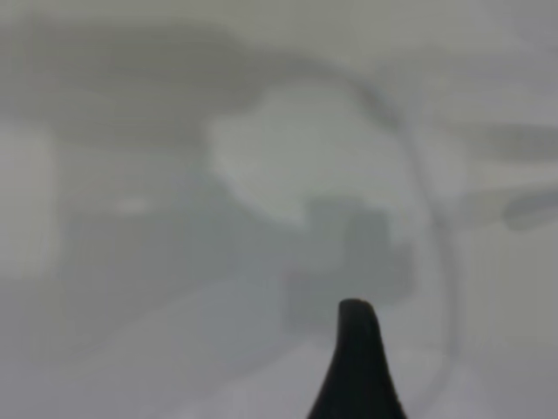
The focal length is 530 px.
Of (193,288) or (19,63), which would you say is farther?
(193,288)

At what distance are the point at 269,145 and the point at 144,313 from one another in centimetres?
8.0

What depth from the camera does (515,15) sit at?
0.221 m

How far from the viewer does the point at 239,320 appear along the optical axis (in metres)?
0.213

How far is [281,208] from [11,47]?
0.108 metres

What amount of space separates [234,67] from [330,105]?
0.040 metres

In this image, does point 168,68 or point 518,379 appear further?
point 518,379

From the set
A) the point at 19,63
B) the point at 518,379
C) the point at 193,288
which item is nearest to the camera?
the point at 19,63

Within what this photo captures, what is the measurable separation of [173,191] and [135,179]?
14 mm

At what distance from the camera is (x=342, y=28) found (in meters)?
0.205

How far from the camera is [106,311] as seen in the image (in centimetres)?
20.0

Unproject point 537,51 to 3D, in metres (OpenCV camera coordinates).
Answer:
(0.106, -0.069, 0.226)

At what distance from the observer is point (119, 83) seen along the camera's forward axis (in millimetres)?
188

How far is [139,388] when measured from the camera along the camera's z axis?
0.207 m

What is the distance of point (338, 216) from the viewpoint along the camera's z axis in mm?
216

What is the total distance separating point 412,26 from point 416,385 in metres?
0.152

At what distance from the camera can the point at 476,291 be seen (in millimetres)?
237

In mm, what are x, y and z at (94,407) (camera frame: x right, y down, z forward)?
(-72, 73, 204)

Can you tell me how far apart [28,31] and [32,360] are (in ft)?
0.378

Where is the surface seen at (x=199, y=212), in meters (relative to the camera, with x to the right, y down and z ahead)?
(-0.033, -0.001, 0.202)

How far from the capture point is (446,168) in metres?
0.225

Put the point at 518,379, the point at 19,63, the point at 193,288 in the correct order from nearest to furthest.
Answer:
1. the point at 19,63
2. the point at 193,288
3. the point at 518,379
